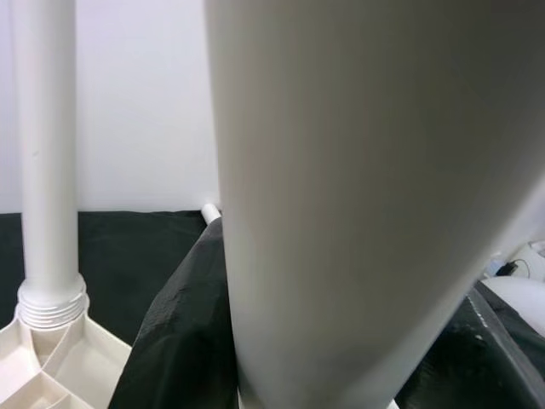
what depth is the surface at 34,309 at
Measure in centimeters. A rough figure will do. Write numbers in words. Thirty centimetres.
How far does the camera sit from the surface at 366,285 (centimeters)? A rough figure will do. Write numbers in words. Six centimetres.
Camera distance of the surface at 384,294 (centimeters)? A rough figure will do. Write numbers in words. Six centimetres.
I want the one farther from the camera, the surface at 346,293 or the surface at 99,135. The surface at 99,135.
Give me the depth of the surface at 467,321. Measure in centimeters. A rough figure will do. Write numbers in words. Seven centimetres.
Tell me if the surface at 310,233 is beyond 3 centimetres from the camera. Yes.
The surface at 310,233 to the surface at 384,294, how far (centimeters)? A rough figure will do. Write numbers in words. Two centimetres.
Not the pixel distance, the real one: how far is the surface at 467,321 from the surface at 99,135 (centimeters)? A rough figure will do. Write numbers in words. Fifty-two centimetres.
